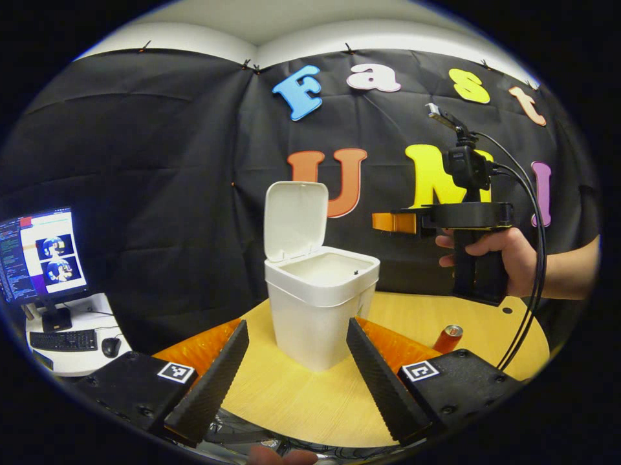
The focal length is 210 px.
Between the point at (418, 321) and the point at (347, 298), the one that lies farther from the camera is the point at (418, 321).
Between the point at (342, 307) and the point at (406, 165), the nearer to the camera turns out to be the point at (342, 307).
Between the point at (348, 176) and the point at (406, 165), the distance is 22 cm.
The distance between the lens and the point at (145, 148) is 54 cm.
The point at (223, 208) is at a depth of 87 cm.
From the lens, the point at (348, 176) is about 72 cm away.
